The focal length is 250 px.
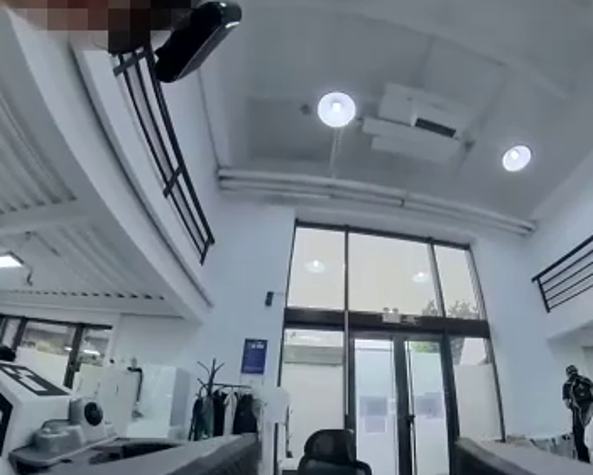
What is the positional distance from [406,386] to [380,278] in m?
1.63

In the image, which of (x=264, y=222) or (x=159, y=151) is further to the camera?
(x=264, y=222)

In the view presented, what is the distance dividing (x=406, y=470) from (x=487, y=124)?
197.34 inches

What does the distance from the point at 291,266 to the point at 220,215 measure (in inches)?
53.24

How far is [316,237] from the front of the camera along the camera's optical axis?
4063 mm

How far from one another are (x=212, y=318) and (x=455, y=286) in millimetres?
3639

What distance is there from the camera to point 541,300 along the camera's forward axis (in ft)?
9.88

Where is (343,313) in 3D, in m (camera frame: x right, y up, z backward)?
(0.615, -1.007, -3.275)

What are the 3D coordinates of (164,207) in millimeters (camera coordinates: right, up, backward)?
(-1128, 293, -2236)

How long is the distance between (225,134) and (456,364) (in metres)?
4.69

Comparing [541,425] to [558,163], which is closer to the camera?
[541,425]

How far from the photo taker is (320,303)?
11.063 feet

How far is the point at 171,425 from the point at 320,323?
211.0 centimetres

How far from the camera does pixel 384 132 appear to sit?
11.676 feet

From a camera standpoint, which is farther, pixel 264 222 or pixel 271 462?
pixel 264 222

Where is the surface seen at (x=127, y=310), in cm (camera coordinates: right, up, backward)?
(-226.6, -81.5, -314.0)

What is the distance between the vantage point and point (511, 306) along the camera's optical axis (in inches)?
117.42

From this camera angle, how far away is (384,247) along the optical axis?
3.99m

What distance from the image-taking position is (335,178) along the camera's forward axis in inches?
154.42

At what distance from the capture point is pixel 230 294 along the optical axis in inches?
129.13

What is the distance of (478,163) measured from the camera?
3658mm
